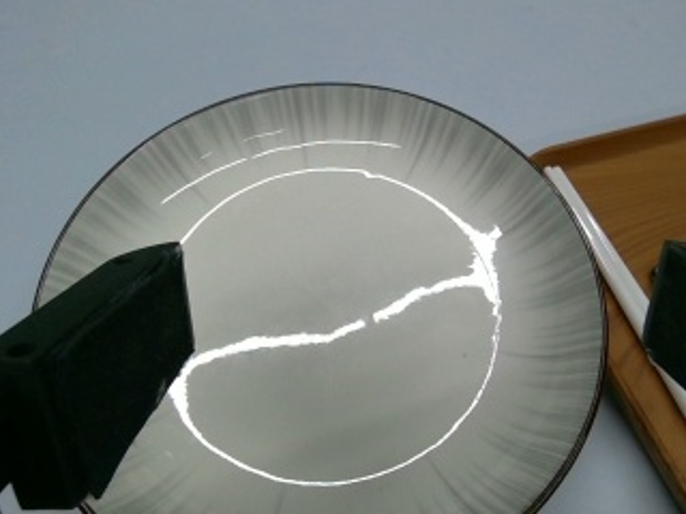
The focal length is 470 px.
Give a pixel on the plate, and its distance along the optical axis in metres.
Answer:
(326,311), 0.173 metres

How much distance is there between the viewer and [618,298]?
17.2 cm

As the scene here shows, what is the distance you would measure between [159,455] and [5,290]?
9.7cm

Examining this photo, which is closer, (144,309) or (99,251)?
(144,309)

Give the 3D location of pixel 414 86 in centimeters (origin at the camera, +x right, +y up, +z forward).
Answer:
(3.9, 9.1, 24.6)

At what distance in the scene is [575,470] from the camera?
148 millimetres

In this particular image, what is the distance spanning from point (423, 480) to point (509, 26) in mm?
260

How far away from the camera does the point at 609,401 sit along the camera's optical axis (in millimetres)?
157

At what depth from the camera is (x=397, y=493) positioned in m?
0.138

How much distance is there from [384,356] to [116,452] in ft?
0.340

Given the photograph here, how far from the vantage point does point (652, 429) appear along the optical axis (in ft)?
0.473

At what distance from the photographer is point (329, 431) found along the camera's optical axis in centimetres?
15.1

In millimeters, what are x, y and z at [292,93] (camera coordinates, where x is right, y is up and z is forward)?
(-21, 69, 197)

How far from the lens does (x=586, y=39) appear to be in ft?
0.872

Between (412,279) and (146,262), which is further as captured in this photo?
(412,279)

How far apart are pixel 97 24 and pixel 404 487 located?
29.1 cm

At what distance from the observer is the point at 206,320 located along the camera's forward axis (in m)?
0.172

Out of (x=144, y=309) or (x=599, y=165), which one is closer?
(x=144, y=309)
